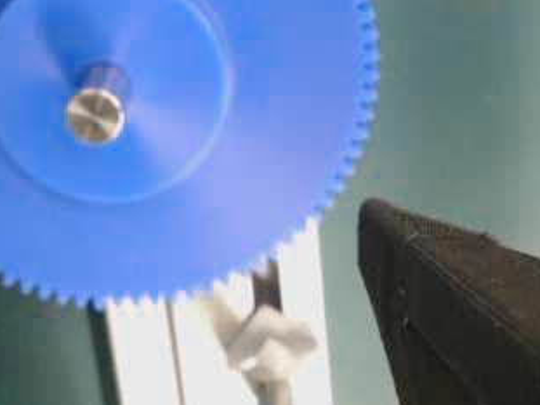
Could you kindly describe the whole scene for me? A blue toothed gear with a shiny metal shaft end near its middle fills much of the upper left. Below it are some blurry white parts, and a dark, textured wedge reaches in from the right. The background is a plain, muted green.
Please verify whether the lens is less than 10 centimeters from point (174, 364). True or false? False.
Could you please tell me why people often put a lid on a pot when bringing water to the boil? A lid keeps heat and steam in, so the water boils sooner and less energy is used.
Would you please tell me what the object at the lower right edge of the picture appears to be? It is a dark, wedge-shaped piece with a textured surface, which is probably a finger of the gripper.
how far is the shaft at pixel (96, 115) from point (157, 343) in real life 10.1 centimeters.
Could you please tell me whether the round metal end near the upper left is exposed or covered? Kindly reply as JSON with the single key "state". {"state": "exposed"}
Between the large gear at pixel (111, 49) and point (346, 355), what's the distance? 14.8 centimeters.
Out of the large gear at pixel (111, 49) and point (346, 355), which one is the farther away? Point (346, 355).
